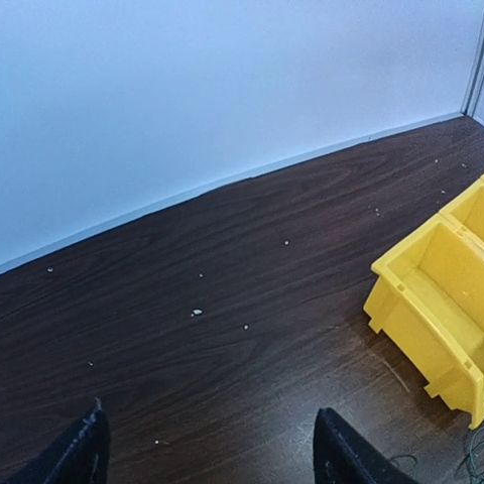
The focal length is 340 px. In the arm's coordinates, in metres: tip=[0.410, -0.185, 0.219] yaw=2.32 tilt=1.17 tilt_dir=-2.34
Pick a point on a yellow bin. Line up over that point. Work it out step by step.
Yellow bin: at (446, 294)
Going straight down, the gripper lands at: (241, 477)
Error right in the picture ≈ 0.247 m
Error up in the picture ≈ 0.160 m
Picture right, in the arm's axes = (cos(yaw), sin(yaw)) = (cos(2.32), sin(2.32)) = (-0.681, 0.732)
Picture up, in the arm's axes = (-sin(yaw), cos(yaw)) = (-0.732, -0.681)
Move = error right × picture right + error up × picture up = 0.247 × (-0.681, 0.732) + 0.160 × (-0.732, -0.681) = (-0.285, 0.072) m
New position = tip + move = (0.410, -0.185) + (-0.285, 0.072) = (0.125, -0.113) m
Length of the move = √((-0.285)² + 0.072²) = 0.294 m
Lined up before the move (within 0.02 m)? 0.294 ≥ 0.02, so no
